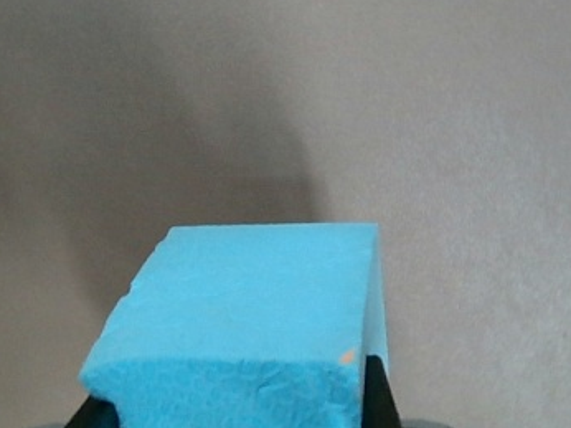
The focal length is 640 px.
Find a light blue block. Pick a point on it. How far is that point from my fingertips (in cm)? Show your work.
Where the fingertips would meet: pixel (247, 385), depth ≈ 16.4 cm
Light blue block: pixel (236, 344), depth ≈ 12.9 cm
Ahead = object depth - fingertip depth = 12.9 - 16.4 = -3.5 cm
Right of the fingertips ≈ 0.0 cm
Down from the fingertips ≈ -2.1 cm
Straight-line distance = √(ahead² + right² + down²) = √((-3.5)² + 0.0² + (-2.1)²) = 4.1 cm
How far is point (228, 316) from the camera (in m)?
0.138
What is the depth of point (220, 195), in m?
0.222
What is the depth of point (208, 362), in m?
0.125
